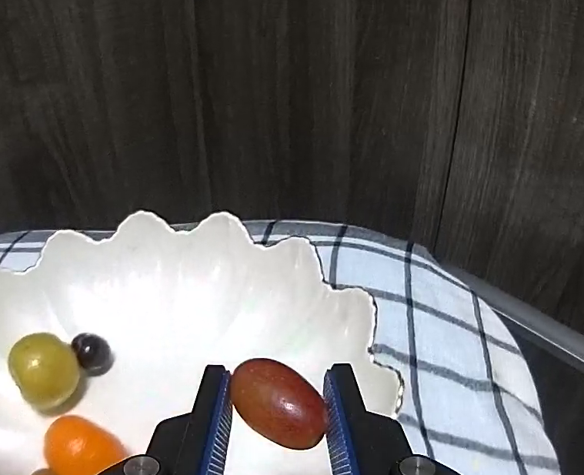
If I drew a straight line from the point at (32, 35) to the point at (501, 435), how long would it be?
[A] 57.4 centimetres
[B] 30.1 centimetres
[A]
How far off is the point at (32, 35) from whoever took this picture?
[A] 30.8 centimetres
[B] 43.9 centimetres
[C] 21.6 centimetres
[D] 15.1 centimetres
[B]
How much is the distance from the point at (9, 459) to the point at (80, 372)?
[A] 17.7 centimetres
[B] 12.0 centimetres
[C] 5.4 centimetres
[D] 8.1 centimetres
[D]
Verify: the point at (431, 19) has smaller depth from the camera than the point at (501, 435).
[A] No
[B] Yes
[A]
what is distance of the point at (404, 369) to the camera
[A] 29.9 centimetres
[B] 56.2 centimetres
[A]
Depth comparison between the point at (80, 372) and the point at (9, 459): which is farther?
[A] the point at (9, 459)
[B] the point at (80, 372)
[B]
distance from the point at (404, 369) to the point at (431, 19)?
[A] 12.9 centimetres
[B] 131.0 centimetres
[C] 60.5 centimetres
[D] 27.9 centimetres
[D]
